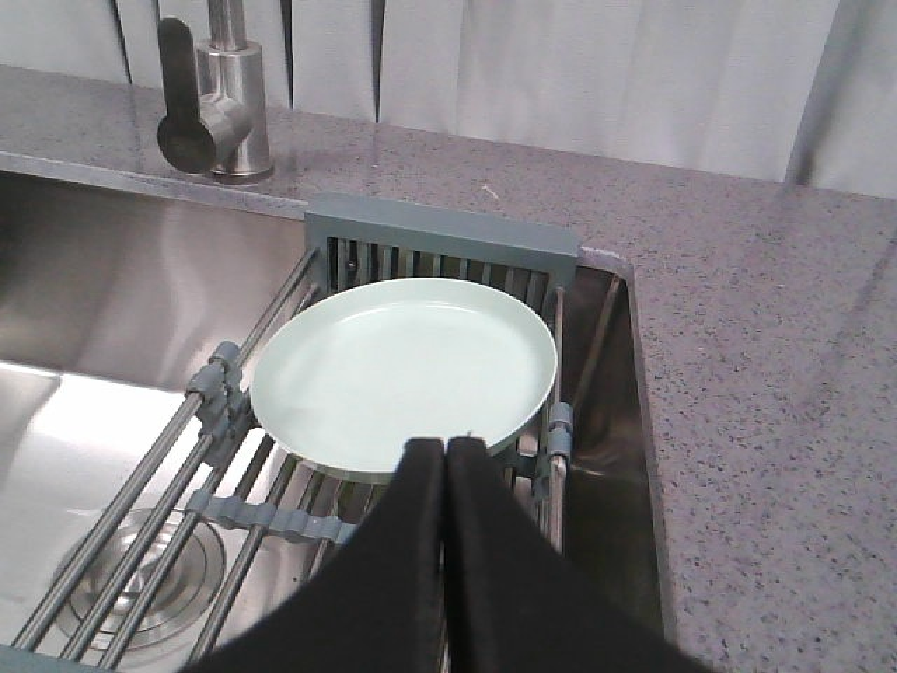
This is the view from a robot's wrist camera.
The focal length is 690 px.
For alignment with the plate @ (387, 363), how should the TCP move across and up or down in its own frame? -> 35 millimetres left, then 119 millimetres down
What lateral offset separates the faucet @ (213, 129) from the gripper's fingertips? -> 148 millimetres left
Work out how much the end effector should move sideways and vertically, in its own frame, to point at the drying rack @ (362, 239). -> 56 millimetres left, then 56 millimetres down
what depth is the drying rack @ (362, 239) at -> 492 millimetres
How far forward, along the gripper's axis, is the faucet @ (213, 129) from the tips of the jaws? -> 368 millimetres
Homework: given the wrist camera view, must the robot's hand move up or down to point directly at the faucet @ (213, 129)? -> Up
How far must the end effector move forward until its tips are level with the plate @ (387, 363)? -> 302 millimetres
